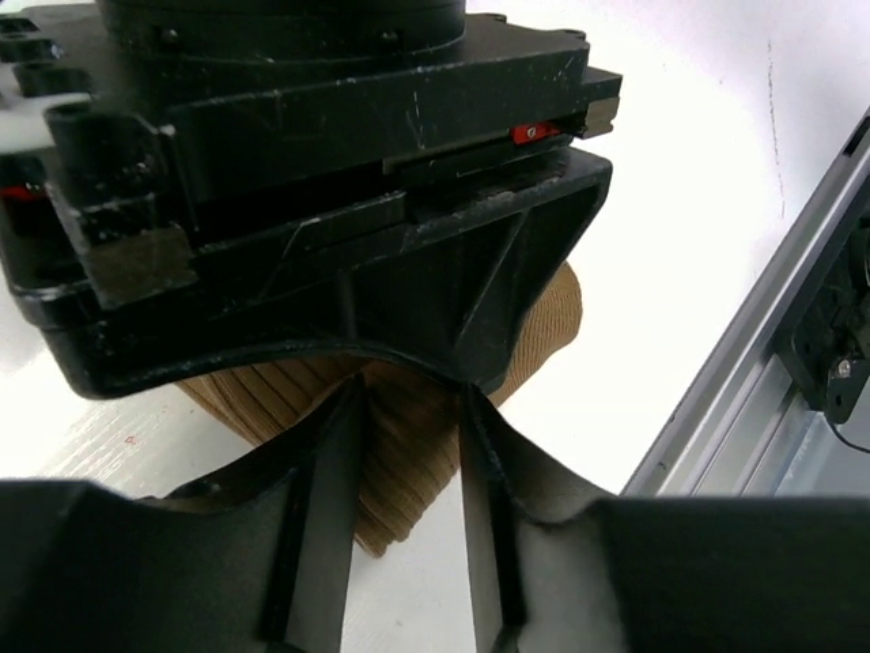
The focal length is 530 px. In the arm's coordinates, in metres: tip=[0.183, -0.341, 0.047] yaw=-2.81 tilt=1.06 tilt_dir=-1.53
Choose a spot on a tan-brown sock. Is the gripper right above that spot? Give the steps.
Tan-brown sock: at (412, 456)
Where the gripper would land: (365, 391)
Gap right in the picture ≈ 0.001 m
Gap up in the picture ≈ -0.017 m
Picture right, in the arm's axes = (cos(yaw), sin(yaw)) = (cos(-2.81), sin(-2.81)) = (-0.946, -0.326)
Picture up, in the arm's axes = (-sin(yaw), cos(yaw)) = (0.326, -0.946)
Move = gap right × picture right + gap up × picture up = 0.001 × (-0.946, -0.326) + (-0.017) × (0.326, -0.946) = (-0.006, 0.016) m
Goal = tip + move = (0.183, -0.341) + (-0.006, 0.016) = (0.177, -0.325) m
Distance to move = √((-0.006)² + 0.016²) = 0.017 m
Lined up (within 0.02 m)? 0.017 < 0.02, so yes
